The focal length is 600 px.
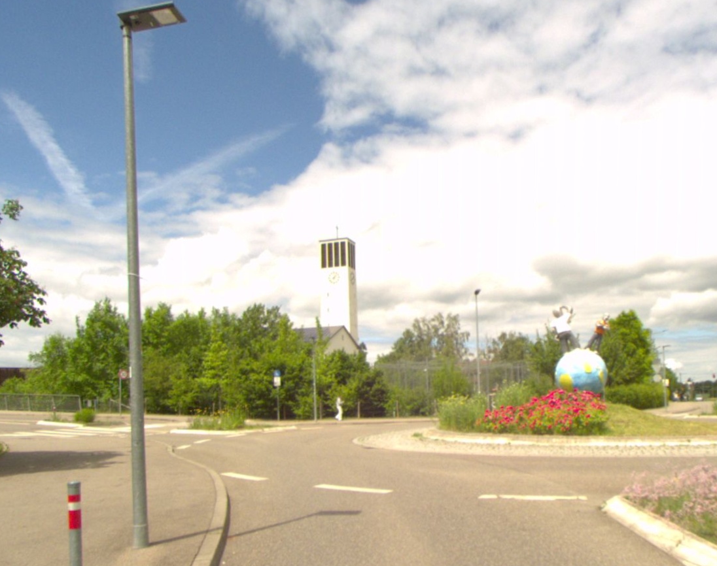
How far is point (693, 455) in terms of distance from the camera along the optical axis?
13.2m

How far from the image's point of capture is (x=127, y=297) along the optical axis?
19.3ft

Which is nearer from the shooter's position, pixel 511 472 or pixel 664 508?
pixel 664 508

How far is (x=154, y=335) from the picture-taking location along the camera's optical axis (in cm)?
4853

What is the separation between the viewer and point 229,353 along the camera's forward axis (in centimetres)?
4210

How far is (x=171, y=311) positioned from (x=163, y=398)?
33.2ft

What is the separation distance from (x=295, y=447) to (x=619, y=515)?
13936 mm

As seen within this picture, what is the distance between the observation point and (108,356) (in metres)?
47.8

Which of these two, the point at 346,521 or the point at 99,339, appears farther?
the point at 99,339

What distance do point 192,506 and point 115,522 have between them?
1.17 meters

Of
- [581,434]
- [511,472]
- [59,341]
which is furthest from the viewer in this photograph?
[59,341]

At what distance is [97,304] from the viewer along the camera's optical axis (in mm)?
50207

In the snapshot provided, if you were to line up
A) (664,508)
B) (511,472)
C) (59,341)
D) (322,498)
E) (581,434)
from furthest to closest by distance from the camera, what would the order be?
(59,341)
(581,434)
(511,472)
(322,498)
(664,508)

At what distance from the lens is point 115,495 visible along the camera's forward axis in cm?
951

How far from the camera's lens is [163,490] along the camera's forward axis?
9.84 m

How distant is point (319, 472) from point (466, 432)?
7.74 m

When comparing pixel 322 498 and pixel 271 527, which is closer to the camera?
pixel 271 527

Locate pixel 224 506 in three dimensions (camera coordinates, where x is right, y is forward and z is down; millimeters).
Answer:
(-1868, 8232, 3161)

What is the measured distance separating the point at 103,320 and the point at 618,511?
4864 cm

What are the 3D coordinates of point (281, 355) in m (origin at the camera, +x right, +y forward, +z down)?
(-4.87, 40.17, 5.00)

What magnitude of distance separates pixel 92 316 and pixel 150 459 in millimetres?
37755

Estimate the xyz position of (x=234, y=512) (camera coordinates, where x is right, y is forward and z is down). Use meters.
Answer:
(-1.76, 8.39, 3.31)

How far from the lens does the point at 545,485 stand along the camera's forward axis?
927 cm
